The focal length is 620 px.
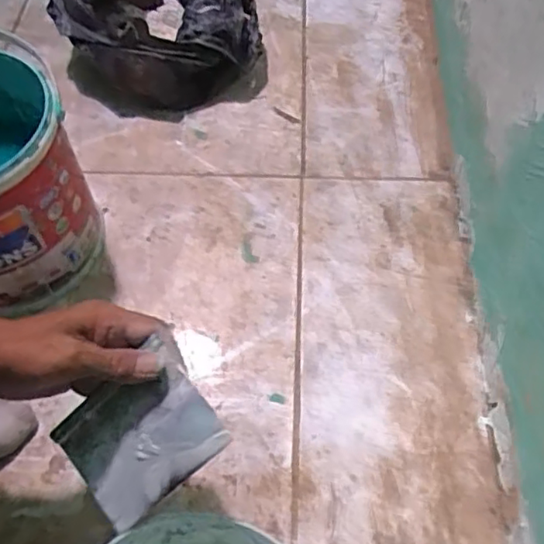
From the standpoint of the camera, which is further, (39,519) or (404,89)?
(404,89)

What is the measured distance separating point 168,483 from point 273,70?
1.886 ft

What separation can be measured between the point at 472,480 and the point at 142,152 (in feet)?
1.681

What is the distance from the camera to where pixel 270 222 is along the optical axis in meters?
0.692

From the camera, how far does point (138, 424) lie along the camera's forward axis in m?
0.448

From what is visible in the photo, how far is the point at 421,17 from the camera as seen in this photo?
0.889 m

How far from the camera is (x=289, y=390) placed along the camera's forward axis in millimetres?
585

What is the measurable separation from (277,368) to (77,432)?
200 millimetres

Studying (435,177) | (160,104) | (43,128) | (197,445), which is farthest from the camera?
(160,104)

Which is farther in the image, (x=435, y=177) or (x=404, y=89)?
(x=404, y=89)

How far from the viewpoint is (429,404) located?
572 millimetres

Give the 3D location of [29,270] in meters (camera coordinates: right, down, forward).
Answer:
(-0.226, -0.001, 0.589)

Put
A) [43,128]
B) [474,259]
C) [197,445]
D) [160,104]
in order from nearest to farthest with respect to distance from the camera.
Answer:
[197,445]
[43,128]
[474,259]
[160,104]

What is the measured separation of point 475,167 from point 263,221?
232 millimetres

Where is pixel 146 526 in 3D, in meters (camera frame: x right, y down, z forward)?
(-0.092, 0.185, 0.463)

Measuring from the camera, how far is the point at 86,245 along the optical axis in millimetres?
641

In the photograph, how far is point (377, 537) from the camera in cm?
51.5

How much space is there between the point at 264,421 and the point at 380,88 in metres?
0.465

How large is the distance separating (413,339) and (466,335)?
5.3cm

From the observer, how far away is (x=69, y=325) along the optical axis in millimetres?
429

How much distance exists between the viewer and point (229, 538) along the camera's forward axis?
18.62 inches

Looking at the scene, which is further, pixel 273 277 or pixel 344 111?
pixel 344 111

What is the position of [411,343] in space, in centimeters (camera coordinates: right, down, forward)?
(13.6, 7.0, 60.5)
